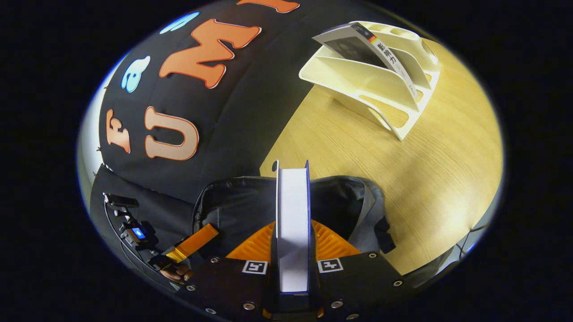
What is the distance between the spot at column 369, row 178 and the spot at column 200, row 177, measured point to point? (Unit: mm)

836 mm

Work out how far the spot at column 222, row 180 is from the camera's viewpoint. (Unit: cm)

21.9 cm

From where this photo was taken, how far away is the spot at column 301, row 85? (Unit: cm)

55.6 cm

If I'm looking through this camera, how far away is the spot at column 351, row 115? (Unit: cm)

37.6 cm

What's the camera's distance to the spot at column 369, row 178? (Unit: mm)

295 mm

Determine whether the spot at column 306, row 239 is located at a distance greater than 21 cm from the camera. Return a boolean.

false

